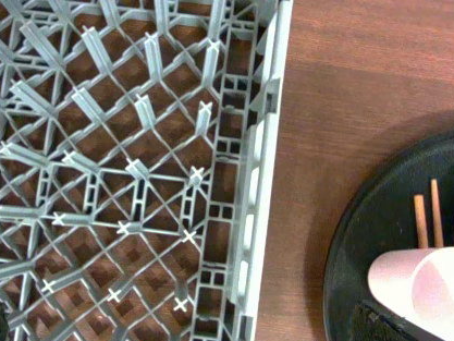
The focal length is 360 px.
[request] how much further does the gripper need to advance to be level with the pink cup
[reply] 15.1 centimeters
[request] Compute the lateral displacement of the pink cup from the center of the fingertips.
[reply] 20.7 centimeters right
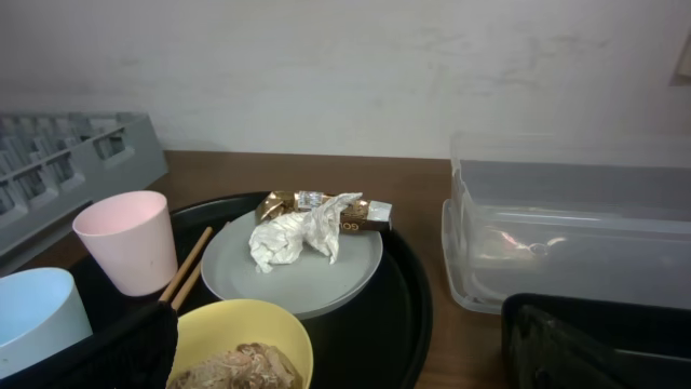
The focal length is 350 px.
[request] how much further does the gripper need to advance to be level with the plate near <308, 286>
[reply] 20.1 centimeters
[request] Compute the lateral displacement of the bowl near <229, 323> from the center of the fingertips.
[reply] 8.8 centimeters left
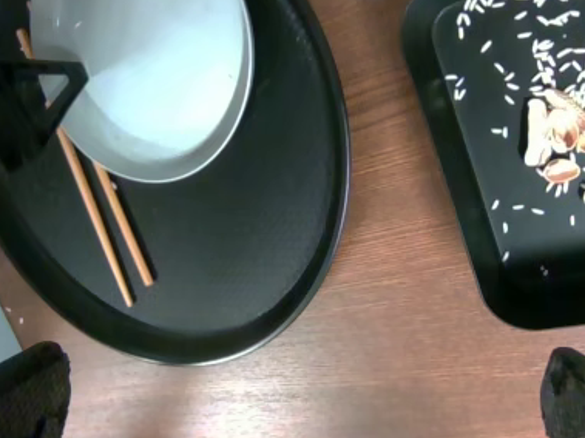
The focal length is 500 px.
[request] how much further does the gripper need to advance to be level with the white plate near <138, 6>
[reply] 29.9 centimeters
[request] Compute the lateral displacement of the black rectangular tray near <582, 273> from the center of the fingertips.
[reply] 15.8 centimeters right
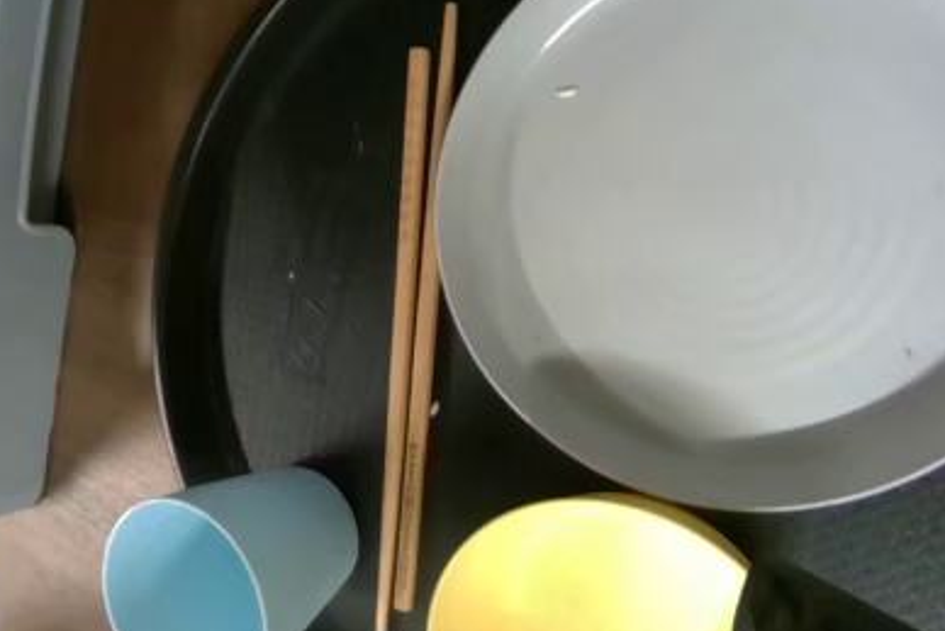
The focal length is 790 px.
[request] how much further does the gripper need to advance to be level with the white plate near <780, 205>
[reply] 16.7 centimeters
[request] Compute the lateral displacement of the white plate from the center of the fingertips.
[reply] 13.2 centimeters right
